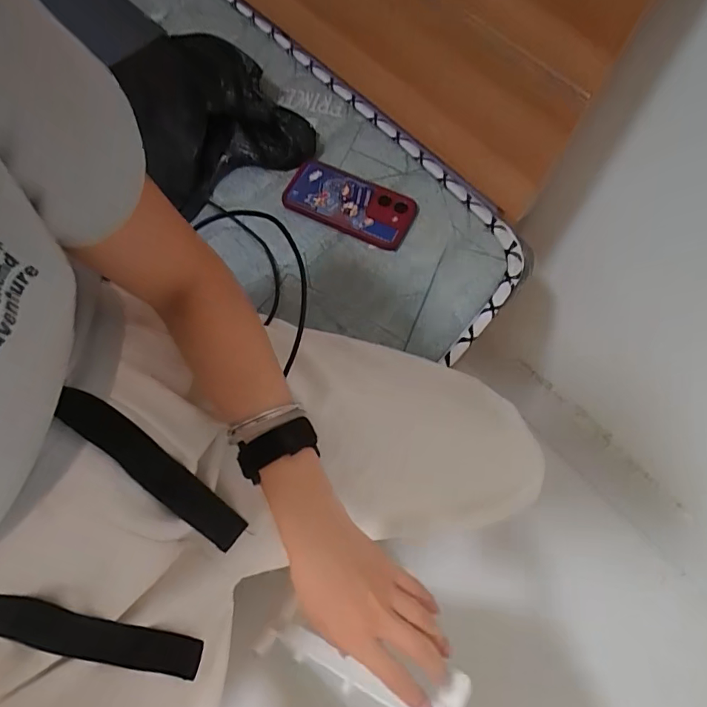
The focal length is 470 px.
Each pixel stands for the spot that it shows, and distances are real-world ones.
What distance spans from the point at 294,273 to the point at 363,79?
1.042 ft

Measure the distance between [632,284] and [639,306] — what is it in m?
0.048

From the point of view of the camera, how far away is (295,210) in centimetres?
60.7

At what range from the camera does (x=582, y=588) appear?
0.797 metres

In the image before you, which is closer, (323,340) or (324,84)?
(323,340)

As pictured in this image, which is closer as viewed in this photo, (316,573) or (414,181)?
(316,573)

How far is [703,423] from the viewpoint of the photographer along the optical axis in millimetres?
880

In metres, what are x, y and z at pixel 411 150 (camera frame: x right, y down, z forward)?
(0.079, -0.276, 0.642)

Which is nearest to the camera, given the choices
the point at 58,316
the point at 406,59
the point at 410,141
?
the point at 58,316

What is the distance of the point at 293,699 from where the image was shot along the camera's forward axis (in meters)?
0.786

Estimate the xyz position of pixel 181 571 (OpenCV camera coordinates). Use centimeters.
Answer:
(-15.3, 19.4, 42.0)

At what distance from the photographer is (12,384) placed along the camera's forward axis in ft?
0.763

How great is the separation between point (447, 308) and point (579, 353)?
0.468 m

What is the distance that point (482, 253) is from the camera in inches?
23.38

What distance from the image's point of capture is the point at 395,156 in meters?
0.662

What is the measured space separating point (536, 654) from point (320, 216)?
774mm

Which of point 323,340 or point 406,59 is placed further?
point 406,59

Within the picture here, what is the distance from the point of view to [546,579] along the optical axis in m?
0.803

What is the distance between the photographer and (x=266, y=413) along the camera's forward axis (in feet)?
1.117

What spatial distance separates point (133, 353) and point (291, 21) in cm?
58.0

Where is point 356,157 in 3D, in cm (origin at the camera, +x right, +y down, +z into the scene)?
(0.4, -26.6, 64.1)

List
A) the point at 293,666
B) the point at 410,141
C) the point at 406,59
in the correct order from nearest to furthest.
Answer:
1. the point at 406,59
2. the point at 410,141
3. the point at 293,666

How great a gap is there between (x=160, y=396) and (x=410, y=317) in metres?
0.300
